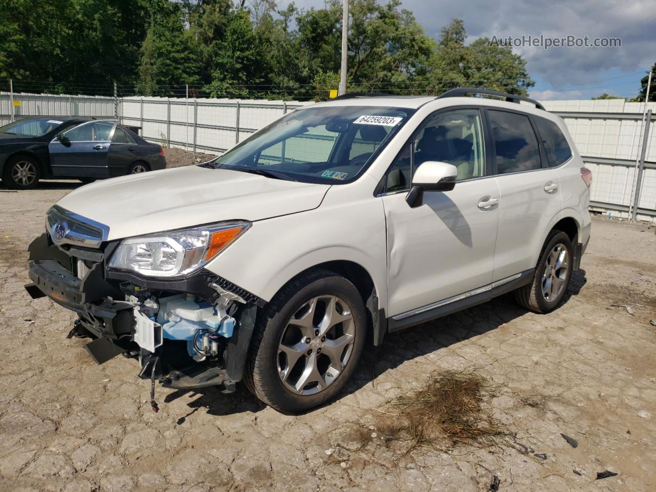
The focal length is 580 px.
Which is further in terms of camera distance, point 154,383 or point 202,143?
point 202,143

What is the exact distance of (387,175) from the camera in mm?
3662

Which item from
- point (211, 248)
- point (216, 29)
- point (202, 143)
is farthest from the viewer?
point (216, 29)

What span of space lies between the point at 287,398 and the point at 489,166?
2.39 m

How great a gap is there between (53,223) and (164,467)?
1.61 meters

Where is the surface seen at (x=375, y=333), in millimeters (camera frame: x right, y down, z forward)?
(301, 549, 3645)

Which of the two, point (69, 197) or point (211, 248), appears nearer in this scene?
point (211, 248)

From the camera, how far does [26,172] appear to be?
1175cm

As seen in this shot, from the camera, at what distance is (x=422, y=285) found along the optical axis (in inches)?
154

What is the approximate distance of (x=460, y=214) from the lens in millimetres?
4078

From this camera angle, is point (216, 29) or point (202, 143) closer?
point (202, 143)

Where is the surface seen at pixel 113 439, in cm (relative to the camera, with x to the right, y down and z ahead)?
(-115, 104, 310)

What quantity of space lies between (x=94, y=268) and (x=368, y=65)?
171ft

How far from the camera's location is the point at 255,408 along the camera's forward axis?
138 inches

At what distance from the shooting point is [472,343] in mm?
4730

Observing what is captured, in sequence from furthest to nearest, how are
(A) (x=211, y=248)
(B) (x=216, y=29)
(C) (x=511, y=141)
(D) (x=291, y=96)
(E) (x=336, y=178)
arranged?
1. (B) (x=216, y=29)
2. (D) (x=291, y=96)
3. (C) (x=511, y=141)
4. (E) (x=336, y=178)
5. (A) (x=211, y=248)

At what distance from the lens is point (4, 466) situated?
111 inches

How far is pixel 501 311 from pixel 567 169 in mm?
1449

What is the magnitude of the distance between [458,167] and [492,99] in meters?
1.00

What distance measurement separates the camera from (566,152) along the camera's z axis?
543 cm

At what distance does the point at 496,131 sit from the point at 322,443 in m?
2.80

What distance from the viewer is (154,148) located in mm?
13320

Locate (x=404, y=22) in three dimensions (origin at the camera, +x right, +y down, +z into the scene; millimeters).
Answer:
(6935, -20249, 52469)
